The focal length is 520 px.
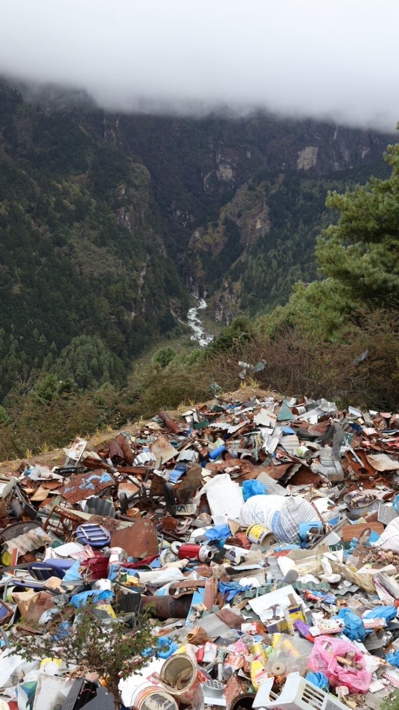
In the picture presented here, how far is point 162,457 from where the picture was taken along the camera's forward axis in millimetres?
7555

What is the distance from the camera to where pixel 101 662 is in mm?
2490

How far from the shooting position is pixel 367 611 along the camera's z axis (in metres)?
3.37

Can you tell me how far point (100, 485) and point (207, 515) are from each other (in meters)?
1.46

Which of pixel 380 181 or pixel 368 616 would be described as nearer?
pixel 368 616

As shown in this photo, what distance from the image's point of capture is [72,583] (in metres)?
4.14

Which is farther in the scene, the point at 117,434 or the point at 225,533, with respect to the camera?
the point at 117,434

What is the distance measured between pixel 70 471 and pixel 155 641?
16.2ft

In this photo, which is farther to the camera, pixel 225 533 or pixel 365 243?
pixel 365 243

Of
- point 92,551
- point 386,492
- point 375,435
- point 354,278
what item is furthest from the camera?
point 354,278

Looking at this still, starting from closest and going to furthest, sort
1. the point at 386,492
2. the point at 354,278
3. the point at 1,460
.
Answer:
the point at 386,492 < the point at 1,460 < the point at 354,278

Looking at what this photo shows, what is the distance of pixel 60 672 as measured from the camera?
3.05 metres

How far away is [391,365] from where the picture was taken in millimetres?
11570

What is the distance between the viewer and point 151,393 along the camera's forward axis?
12344 mm

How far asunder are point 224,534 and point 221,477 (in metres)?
1.24

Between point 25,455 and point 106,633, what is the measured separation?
8492 mm

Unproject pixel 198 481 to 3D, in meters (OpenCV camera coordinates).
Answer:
(-0.01, 1.55, 6.36)

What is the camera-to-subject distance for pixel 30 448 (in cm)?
1134

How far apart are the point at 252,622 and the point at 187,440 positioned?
4.78 metres

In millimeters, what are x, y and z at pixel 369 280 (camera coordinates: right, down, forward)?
(4072, -1781, 12453)

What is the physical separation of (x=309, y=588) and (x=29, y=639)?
76.8 inches

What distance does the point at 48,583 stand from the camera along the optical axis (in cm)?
416

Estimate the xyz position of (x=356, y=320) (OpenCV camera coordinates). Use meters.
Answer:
(3.98, -0.88, 13.17)
